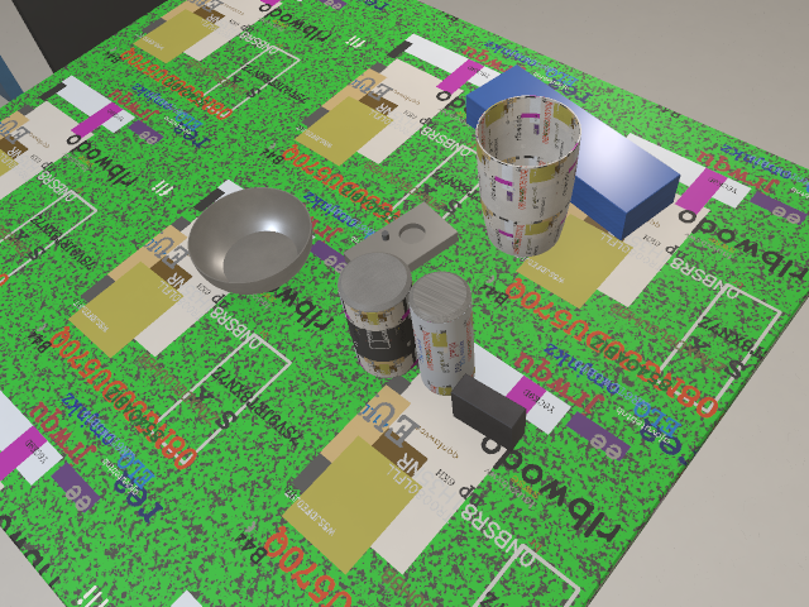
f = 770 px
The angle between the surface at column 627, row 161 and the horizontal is 0°.
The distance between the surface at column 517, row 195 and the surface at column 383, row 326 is 18.7 centimetres.
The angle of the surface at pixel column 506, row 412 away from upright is 90°.
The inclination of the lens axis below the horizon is 54°.
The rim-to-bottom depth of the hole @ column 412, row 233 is 0.8 centimetres.
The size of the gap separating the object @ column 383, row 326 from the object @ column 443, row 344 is 0.5 centimetres.
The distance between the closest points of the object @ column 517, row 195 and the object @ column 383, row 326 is 12.8 centimetres.
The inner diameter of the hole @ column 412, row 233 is 2.9 centimetres.
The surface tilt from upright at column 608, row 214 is 0°.
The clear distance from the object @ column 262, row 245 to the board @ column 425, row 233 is 3.4 centimetres.
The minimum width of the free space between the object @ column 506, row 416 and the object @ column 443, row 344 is 0.6 centimetres.
